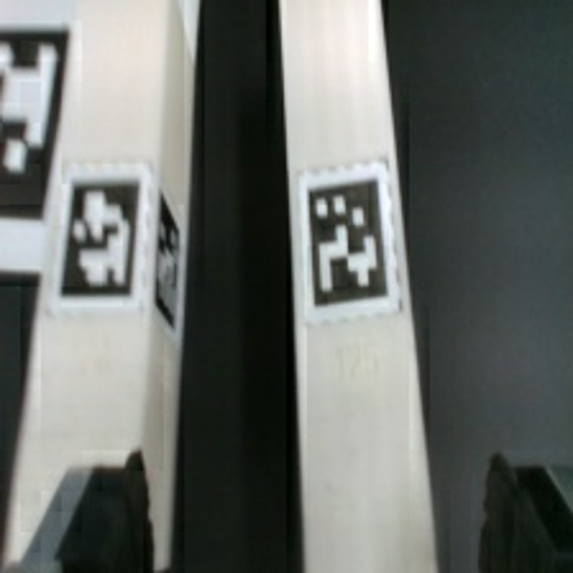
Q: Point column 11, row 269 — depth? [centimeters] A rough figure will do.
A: about 14 cm
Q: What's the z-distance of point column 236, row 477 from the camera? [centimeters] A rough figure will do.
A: about 13 cm
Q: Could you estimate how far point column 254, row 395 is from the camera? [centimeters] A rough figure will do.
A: about 13 cm
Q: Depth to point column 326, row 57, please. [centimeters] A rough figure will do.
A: about 12 cm
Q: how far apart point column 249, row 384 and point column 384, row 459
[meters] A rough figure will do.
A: about 0.05 m
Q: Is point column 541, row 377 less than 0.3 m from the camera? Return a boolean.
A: true
